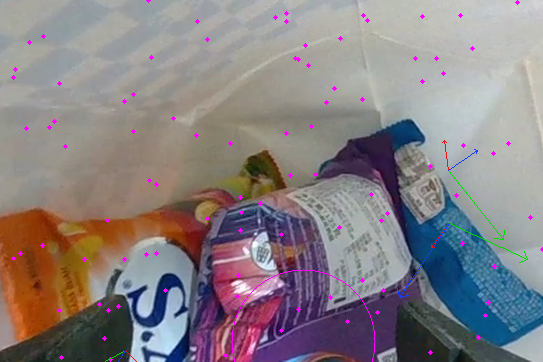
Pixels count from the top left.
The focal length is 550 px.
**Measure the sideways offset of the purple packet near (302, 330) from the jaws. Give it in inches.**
right: 0.3 inches

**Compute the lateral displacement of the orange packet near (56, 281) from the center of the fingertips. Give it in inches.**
left: 2.2 inches

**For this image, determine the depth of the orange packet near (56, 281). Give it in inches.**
5.6 inches

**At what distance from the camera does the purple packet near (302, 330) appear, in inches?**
6.9 inches

